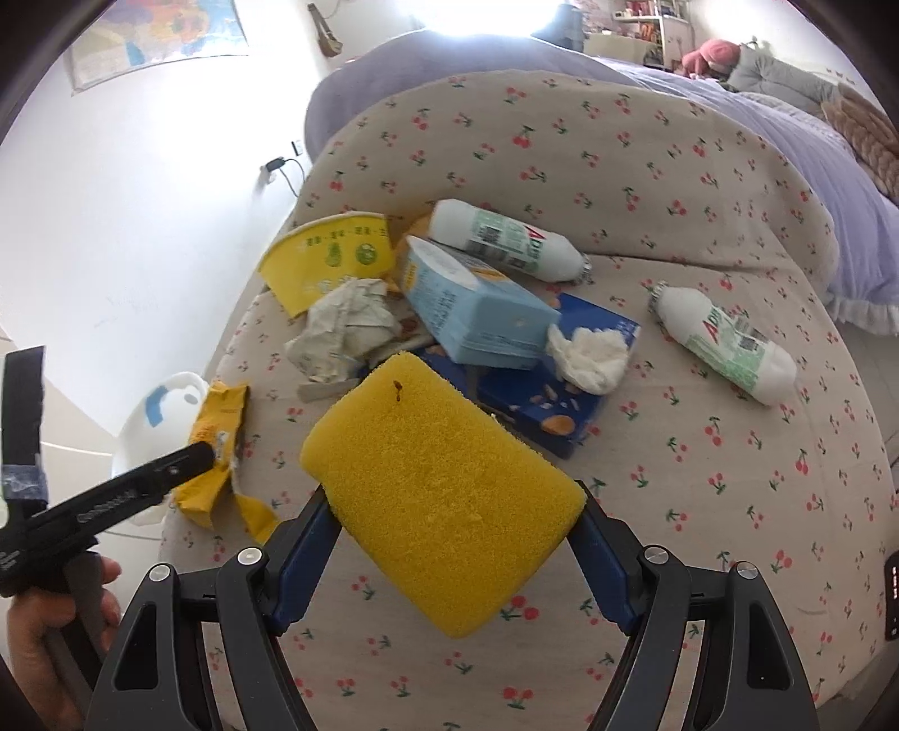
sensor-to-blue snack box at (544, 407) distance: 0.16 m
more remote of the yellow sponge and the yellow paper cup: the yellow paper cup
